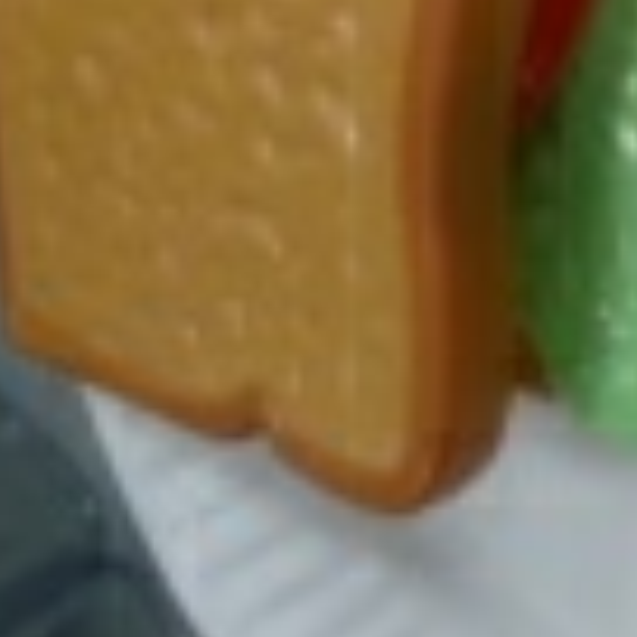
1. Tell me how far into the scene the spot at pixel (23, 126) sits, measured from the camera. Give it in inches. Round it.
7 in
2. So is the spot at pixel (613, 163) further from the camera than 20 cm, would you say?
no
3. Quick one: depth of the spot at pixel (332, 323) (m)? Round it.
0.15 m
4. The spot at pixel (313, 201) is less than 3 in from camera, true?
no
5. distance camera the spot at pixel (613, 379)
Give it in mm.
154 mm
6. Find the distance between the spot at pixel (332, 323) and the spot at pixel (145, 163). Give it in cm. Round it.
3 cm
